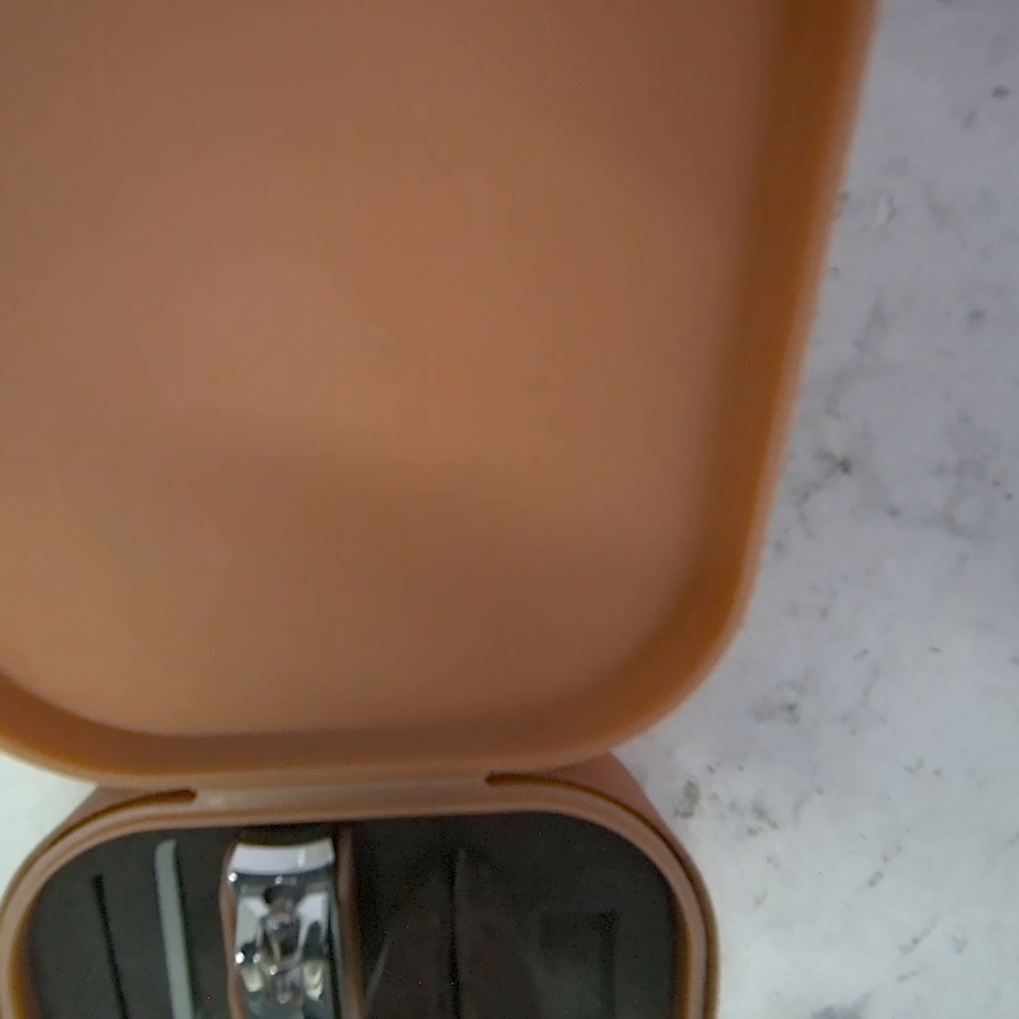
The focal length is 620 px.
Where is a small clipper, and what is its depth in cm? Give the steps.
Location: (282, 879)
Edges: (232, 975), (341, 968)
Size in the image = sqrt((341 - 232)^2 + (975 - 968)^2) = 109 px
Physical size: about 1.6 cm
Depth = focal length * physical size / size in the image = 620 * 1.6 / 109 = 9.1 cm
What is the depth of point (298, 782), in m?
0.089
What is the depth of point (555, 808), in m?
0.089
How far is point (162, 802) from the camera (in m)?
0.090
